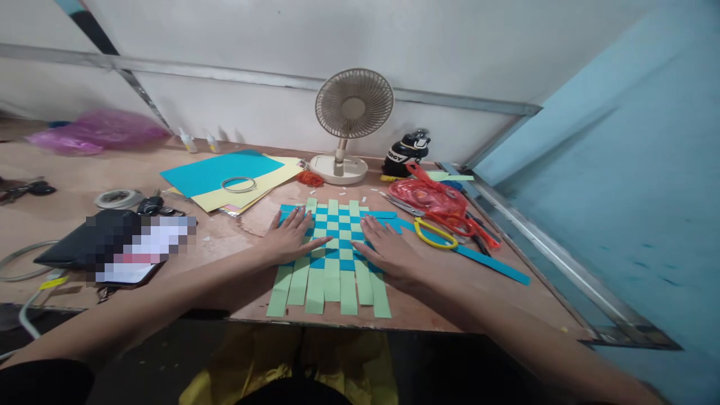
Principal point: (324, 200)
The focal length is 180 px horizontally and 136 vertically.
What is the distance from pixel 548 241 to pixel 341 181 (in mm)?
578

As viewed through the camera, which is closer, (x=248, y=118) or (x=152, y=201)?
(x=152, y=201)

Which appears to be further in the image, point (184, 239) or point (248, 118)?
point (248, 118)

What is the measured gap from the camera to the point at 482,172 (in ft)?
2.902

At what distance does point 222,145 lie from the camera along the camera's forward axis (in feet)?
2.291

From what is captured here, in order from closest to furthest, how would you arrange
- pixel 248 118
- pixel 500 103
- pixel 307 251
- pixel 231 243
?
pixel 307 251 < pixel 231 243 < pixel 500 103 < pixel 248 118

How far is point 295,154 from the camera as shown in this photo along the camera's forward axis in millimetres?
673

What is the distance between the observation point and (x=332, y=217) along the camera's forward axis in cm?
43.0

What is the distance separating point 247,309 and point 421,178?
21.46 inches

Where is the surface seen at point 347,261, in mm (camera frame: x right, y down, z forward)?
(45, 157, 343)

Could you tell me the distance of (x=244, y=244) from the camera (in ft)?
1.159

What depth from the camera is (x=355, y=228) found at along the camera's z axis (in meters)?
0.406

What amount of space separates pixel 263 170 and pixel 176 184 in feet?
0.749

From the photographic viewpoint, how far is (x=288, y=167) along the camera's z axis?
557 millimetres

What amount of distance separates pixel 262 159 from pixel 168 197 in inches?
11.78

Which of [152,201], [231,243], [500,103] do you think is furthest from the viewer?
[500,103]

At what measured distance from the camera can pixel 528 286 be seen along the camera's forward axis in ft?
1.118

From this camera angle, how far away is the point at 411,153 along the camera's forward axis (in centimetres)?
51.2

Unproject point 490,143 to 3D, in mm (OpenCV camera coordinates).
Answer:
(570, -258, 603)

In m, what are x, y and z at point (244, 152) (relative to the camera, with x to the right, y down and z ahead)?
(-0.295, -0.238, 0.656)

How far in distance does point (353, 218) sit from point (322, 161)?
278 millimetres

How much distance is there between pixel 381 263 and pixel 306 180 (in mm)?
342

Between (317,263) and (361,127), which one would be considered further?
(361,127)
